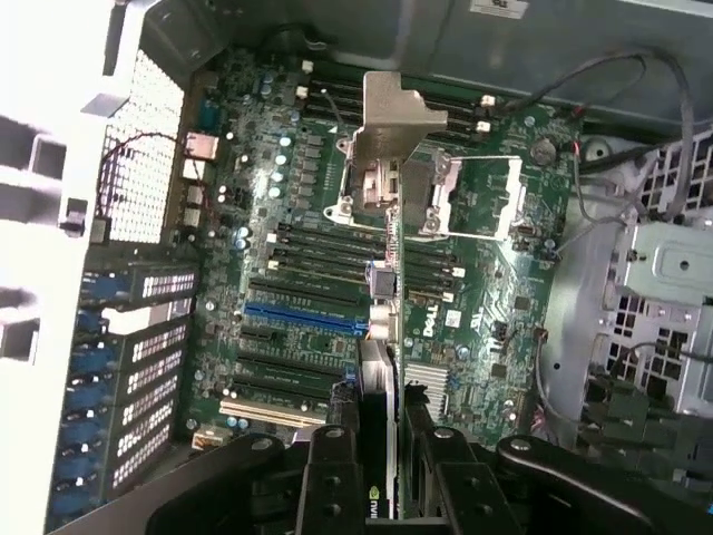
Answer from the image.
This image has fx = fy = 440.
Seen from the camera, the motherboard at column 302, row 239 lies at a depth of 355 mm.
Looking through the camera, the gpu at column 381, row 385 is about 143 mm away.
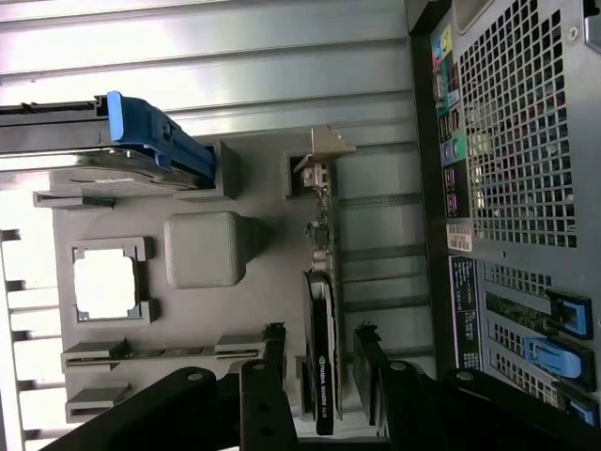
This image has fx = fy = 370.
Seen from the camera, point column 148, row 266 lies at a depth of 283 mm.
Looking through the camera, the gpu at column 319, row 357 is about 207 mm away.
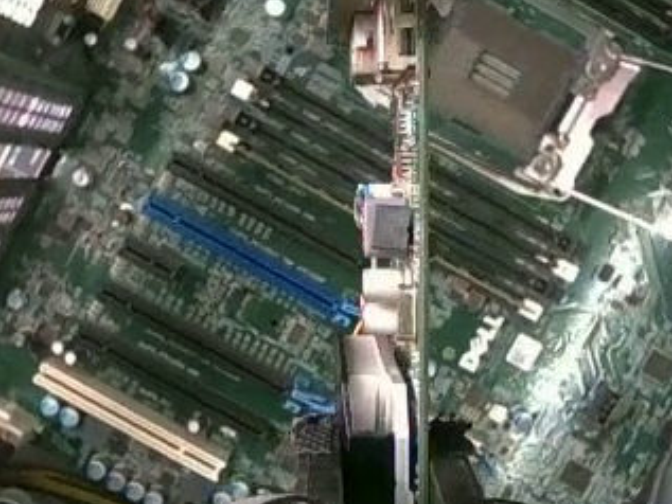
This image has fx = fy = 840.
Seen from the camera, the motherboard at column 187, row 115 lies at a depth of 345 mm.
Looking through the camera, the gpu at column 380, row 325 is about 156 mm away.
